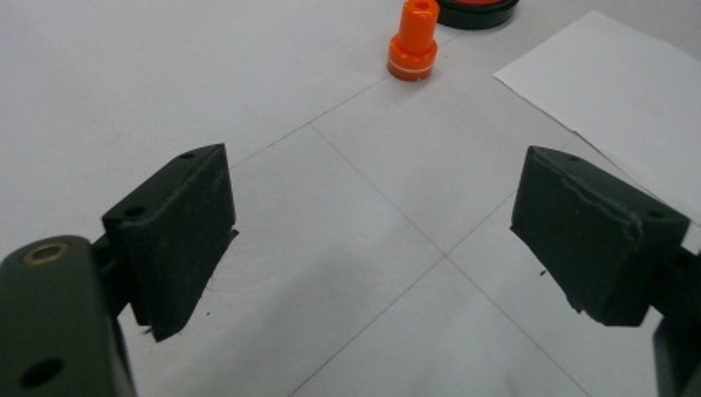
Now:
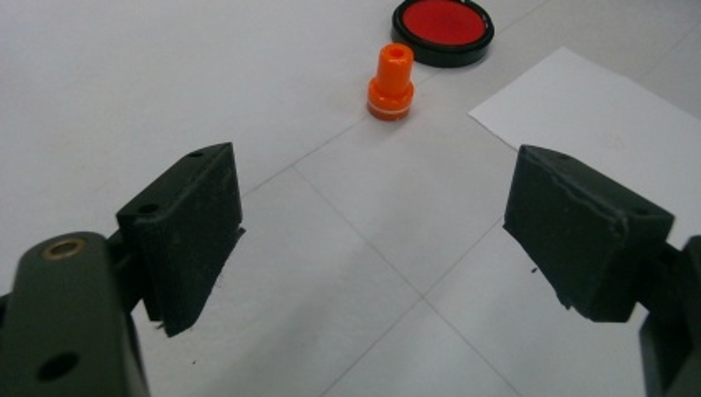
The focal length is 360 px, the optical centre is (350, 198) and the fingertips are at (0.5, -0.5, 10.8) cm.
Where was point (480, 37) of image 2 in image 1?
out of view
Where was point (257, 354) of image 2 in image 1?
[272, 308]
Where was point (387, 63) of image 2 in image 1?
[411, 16]
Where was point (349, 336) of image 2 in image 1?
[369, 292]
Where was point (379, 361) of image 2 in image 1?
[400, 318]
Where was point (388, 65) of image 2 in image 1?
[411, 18]
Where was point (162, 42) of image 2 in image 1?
[176, 0]
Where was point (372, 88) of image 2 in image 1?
[394, 46]
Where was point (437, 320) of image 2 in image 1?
[461, 279]
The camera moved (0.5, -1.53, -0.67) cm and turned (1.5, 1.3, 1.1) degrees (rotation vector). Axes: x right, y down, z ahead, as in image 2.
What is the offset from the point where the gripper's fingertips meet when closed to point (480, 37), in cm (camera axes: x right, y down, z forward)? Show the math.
Match in image 1: out of view, so can't triangulate
Depth: about 23.2 cm
Right of the camera = (x - centre x) * depth / focal length = (480 - 350) * 23.2 / 360 = 8.4 cm
Down from the camera = (y - centre y) * depth / focal length = (37 - 198) * 23.2 / 360 = -10.4 cm
From the fingertips = (right, down, depth) - fingertips = (8.4, -10.4, 23.2) - (0.5, -0.5, 10.8) = (7.9, -9.9, 12.4) cm
Between the fingers? no
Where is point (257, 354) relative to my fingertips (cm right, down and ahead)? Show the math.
Match in image 1: (272, 308)
Lens distortion: small
Without the rotation = (272, 308) rotated by (-1.5, -1.3, -1.1) degrees = (265, 321)
Parallax in y = 321 - 354 = -33 px
Pixels from centre = 321 - 198 = 123 px
Depth = (focal length * move down - pixels from centre * move ahead) / parallax = (360 * (-1.53) - 123 * (-0.67)) / (-33) = (-550.8 - (-82.41)) / (-33) = -468.39 / (-33) = 14.2 cm
Right of the camera = (x - centre x) * depth / focal length = (257 - 350) * 14.2 / 360 = -3.7 cm
Down from the camera = (y - centre y) * depth / focal length = (354 - 198) * 14.2 / 360 = 6.2 cm
From the fingertips = (right, down, depth) - fingertips = (-3.7, 6.2, 14.2) - (0.5, -0.5, 10.8) = (-4.2, 6.7, 3.4) cm
Between the fingers? no
